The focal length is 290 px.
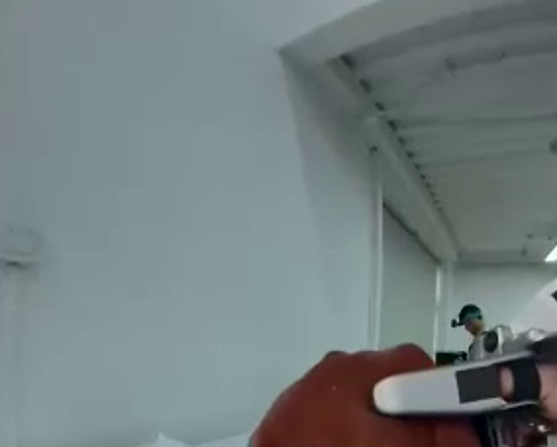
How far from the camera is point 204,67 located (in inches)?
41.43

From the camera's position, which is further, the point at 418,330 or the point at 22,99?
the point at 418,330

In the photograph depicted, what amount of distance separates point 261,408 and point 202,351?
38.7cm

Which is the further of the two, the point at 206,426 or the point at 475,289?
the point at 475,289

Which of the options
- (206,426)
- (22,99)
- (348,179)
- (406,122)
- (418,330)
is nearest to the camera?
(22,99)

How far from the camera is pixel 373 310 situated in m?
1.878

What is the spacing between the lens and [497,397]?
0.440 ft

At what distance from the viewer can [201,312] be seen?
33.75 inches

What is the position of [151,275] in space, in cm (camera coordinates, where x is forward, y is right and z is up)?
(75.7, -34.6, -13.1)

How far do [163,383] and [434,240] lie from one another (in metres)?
3.973

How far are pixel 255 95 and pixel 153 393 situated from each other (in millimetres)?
1177

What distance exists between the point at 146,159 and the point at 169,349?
54.8cm

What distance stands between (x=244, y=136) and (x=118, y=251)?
0.662 meters

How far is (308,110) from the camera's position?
1571mm

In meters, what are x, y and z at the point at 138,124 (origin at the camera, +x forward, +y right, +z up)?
(0.812, -0.390, 0.298)

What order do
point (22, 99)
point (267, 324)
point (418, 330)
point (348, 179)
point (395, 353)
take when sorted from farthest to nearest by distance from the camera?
point (418, 330) → point (348, 179) → point (267, 324) → point (22, 99) → point (395, 353)

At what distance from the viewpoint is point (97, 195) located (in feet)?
2.245

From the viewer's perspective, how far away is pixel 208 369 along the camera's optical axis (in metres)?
0.832

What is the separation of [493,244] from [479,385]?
5.131 meters

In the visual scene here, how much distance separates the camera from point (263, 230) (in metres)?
1.148

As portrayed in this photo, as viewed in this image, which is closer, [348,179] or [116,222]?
[116,222]

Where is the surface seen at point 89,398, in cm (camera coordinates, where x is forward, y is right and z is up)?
(54.1, -46.3, -40.0)

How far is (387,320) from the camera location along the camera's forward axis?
8.365 ft
